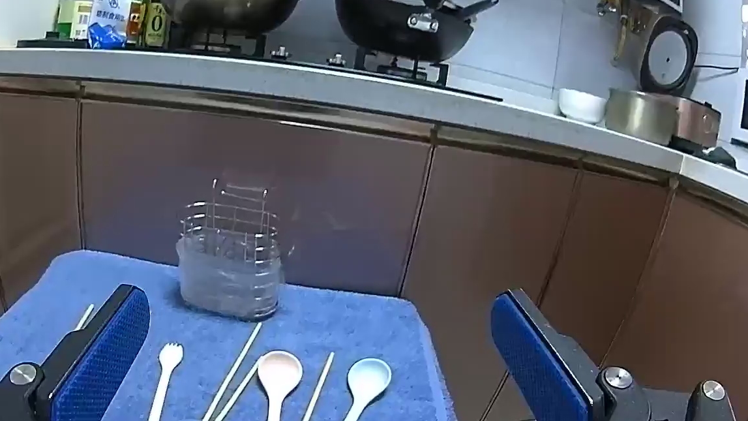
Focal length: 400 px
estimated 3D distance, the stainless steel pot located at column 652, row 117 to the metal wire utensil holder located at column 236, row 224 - 41 inches
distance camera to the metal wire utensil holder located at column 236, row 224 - 24 inches
